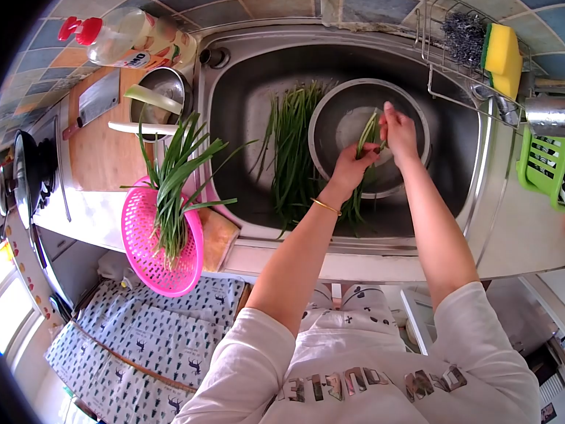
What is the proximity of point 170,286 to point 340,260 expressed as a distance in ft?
1.20

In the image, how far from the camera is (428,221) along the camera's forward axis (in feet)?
0.97

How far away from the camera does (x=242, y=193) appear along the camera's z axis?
519mm

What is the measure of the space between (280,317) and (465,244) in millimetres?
292

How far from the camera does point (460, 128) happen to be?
0.33m

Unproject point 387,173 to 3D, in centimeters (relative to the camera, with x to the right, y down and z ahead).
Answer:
(25.4, -9.7, 50.5)

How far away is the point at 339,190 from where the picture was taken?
371mm

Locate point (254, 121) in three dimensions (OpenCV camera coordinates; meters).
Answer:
(-0.073, -0.216, 0.508)

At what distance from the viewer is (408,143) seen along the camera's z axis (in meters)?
0.34

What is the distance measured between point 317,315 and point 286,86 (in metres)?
0.57

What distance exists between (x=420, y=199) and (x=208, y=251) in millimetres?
419

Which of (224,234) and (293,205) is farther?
(293,205)

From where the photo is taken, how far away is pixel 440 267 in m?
0.27

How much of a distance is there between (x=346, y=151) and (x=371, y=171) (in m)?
0.12

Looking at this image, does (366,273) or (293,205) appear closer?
(366,273)

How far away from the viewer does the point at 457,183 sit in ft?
1.20

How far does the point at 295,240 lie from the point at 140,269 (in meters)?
0.36

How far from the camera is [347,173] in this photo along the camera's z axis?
37.3 centimetres

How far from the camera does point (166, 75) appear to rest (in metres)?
0.30

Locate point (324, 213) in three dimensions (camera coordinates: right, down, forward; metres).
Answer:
(0.068, 0.002, 0.358)

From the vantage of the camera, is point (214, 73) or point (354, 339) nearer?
point (214, 73)
